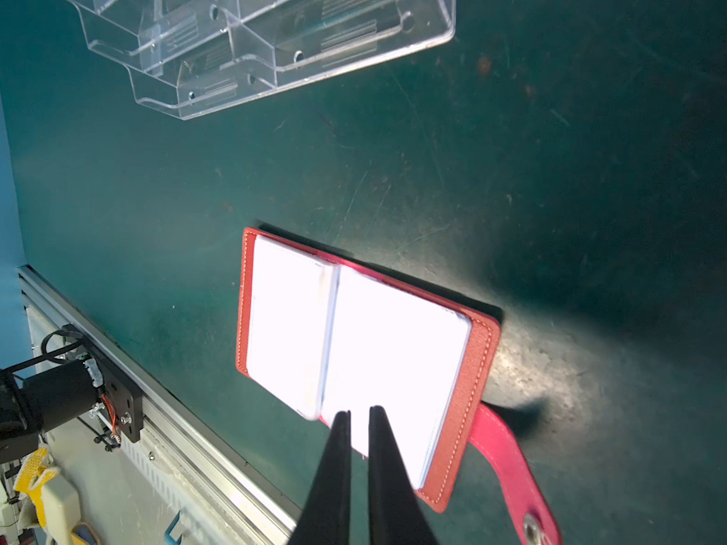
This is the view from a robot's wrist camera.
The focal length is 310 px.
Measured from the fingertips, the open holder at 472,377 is 73 mm away.
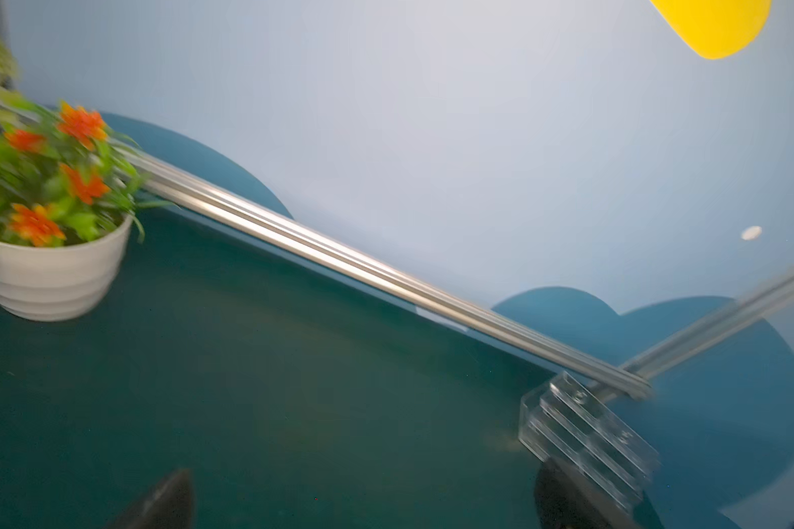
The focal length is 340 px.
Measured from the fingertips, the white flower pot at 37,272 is 314 mm away.
